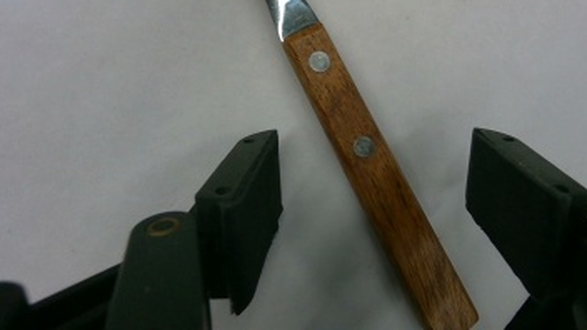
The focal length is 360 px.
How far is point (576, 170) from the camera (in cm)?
12.2
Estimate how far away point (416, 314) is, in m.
0.112
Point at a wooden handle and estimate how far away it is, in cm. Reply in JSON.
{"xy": [369, 180], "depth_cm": 10.5}
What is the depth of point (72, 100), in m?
0.106
